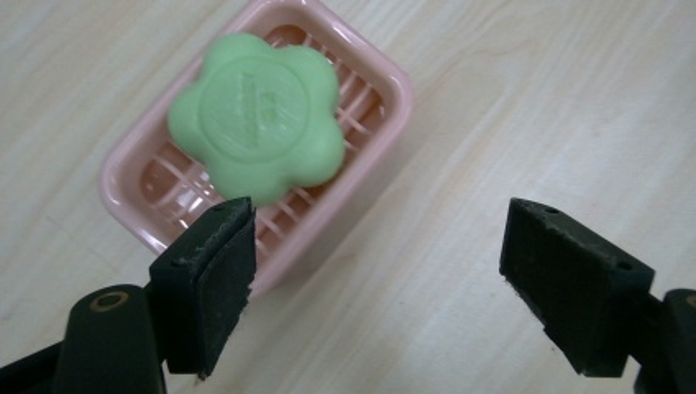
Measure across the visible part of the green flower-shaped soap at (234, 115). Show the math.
True span: about 6.3 cm
Edges: (172, 101), (343, 140)
Apparent span = sqrt((343 - 172)^2 + (140 - 101)^2) = 175 px
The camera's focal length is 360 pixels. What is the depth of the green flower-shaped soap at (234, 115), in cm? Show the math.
Depth = focal length * true span / apparent span = 360 * 6.3 / 175 = 13.0 cm
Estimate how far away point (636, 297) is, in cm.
6.5
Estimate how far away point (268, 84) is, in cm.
12.5
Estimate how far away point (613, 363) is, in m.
0.069
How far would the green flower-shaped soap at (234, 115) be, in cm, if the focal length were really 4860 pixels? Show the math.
Depth = focal length * true span / apparent span = 4860 * 6.3 / 175 = 175.0 cm
